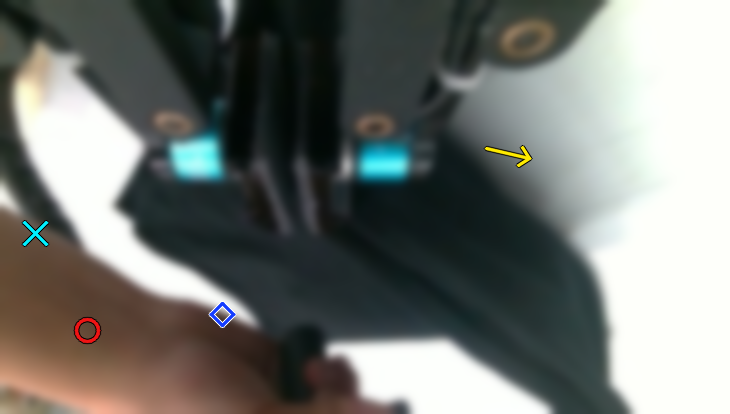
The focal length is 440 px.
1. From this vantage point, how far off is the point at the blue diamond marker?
The camera is separated from the point at the blue diamond marker by 20.5 cm.
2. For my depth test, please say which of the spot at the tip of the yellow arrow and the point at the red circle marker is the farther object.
Measured from the camera, the farther of the spot at the tip of the yellow arrow and the point at the red circle marker is the spot at the tip of the yellow arrow.
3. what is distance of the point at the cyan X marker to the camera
The distance between the lens and the point at the cyan X marker is 18.1 cm.
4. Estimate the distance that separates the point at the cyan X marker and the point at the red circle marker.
Taking depth into account, the point at the cyan X marker and the point at the red circle marker are 5.1 cm apart.
